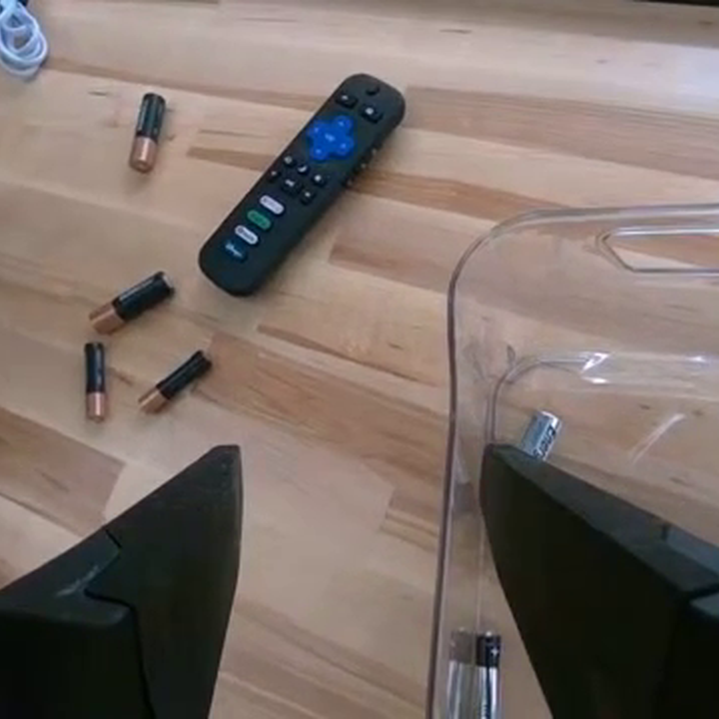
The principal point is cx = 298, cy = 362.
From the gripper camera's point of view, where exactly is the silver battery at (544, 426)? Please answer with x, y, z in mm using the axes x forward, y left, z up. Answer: (286, -104, -29)
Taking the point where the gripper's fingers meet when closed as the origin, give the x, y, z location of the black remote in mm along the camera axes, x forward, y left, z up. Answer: (232, -1, 129)
